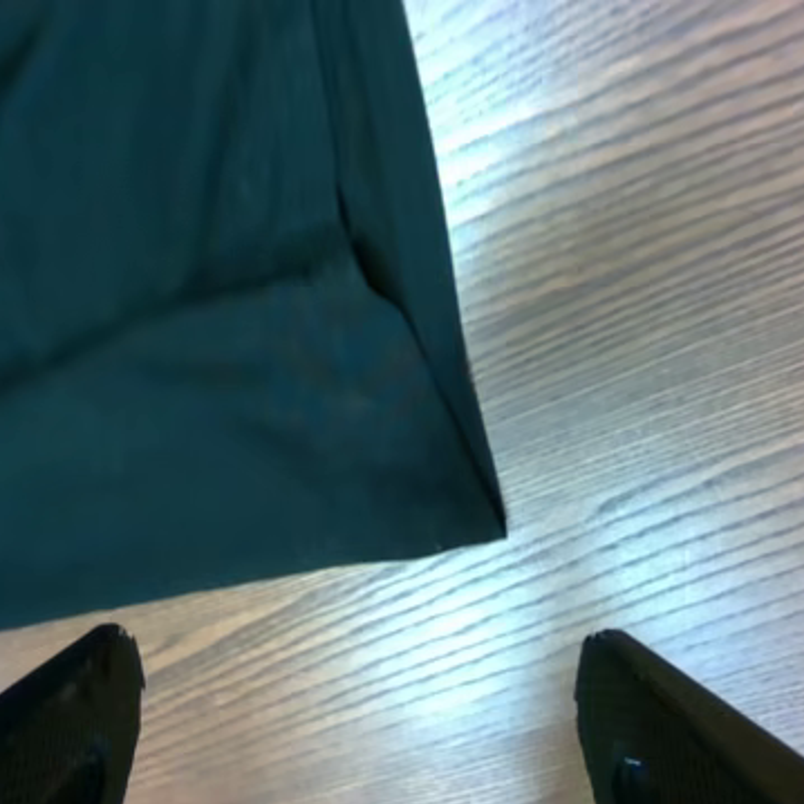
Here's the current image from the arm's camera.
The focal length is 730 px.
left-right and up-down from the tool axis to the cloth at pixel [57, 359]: Left 14.2 centimetres, then down 5.3 centimetres.
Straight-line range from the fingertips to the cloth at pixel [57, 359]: 28.9 centimetres.
